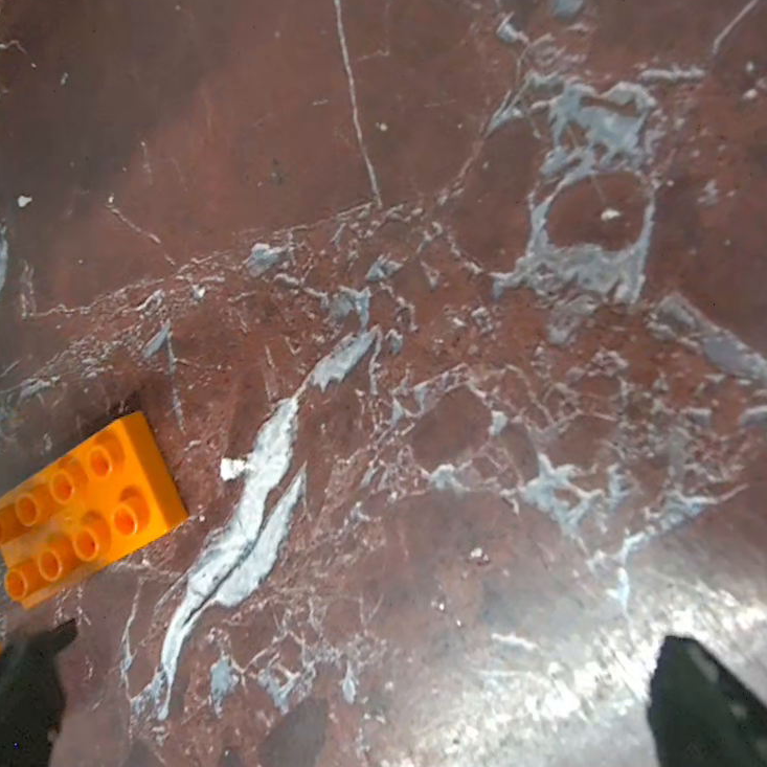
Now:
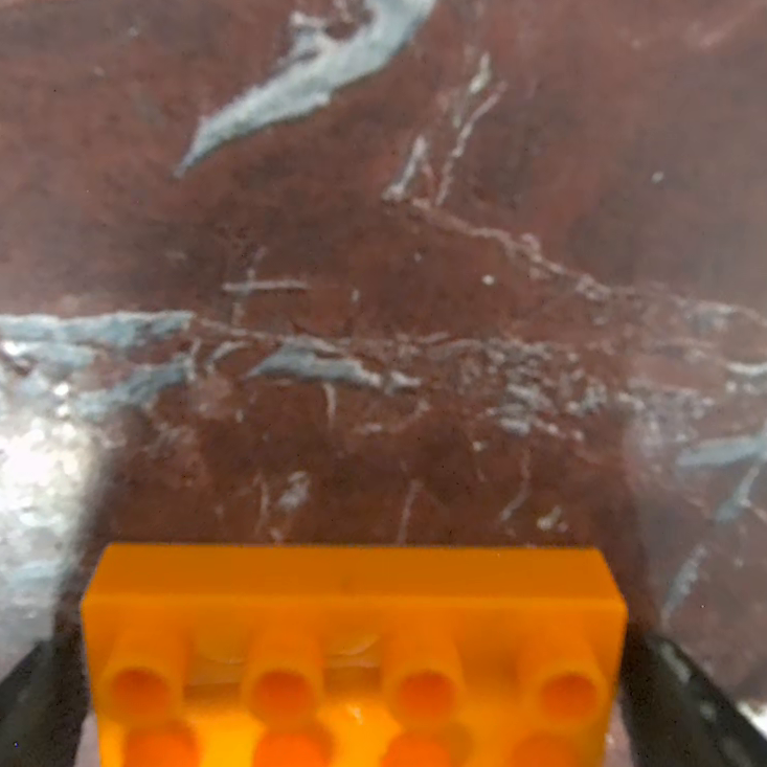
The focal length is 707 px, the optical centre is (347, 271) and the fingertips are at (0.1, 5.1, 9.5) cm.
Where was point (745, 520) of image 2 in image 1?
[179, 367]
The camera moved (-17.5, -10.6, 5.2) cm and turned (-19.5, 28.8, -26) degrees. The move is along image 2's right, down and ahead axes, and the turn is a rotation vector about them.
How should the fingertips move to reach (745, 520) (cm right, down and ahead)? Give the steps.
In image 1: (179, 367)
Lens distortion: small
Without the rotation = (179, 367) rotated by (19.5, -28.8, 26) degrees = (-272, -100)
Parallax in x = -272 - 745 = -1017 px
Pixels from centre = -272 - 347 = -619 px
Depth = (focal length × move right - pixels from centre × move ahead) / parallax = (707 × (-17.5) - (-619) × 5.2) / (-1017) = (-12372.5 - (-3218.8)) / (-1017) = -9153.7 / (-1017) = 9.0 cm
Right of the camera ≈ 5.1 cm
Down from the camera ≈ 3.0 cm
From the fingertips = (right, down, depth) - fingertips = (5.1, 3.0, 9.0) - (0.1, 5.1, 9.5) = (5.0, -2.1, -0.5) cm
Is that point where the fingertips would close? no
